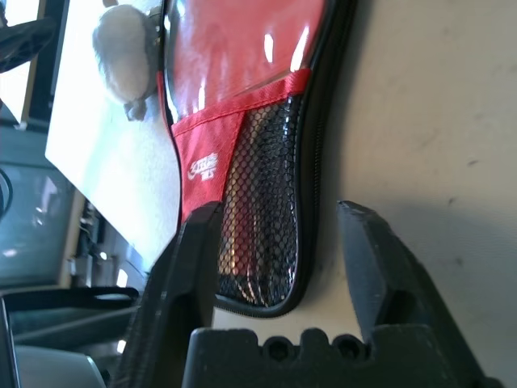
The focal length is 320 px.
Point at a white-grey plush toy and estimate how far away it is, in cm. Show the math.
Pixel: (124, 38)
Opposite edges: (97, 60), (157, 60)
Size in pixels = 157 - 97 = 60 px
Actual size: about 5.4 cm
Depth = focal length * actual size / size in pixels = 320 * 5.4 / 60 = 28.8 cm
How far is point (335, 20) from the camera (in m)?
0.15
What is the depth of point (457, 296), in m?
0.11
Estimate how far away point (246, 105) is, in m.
0.19
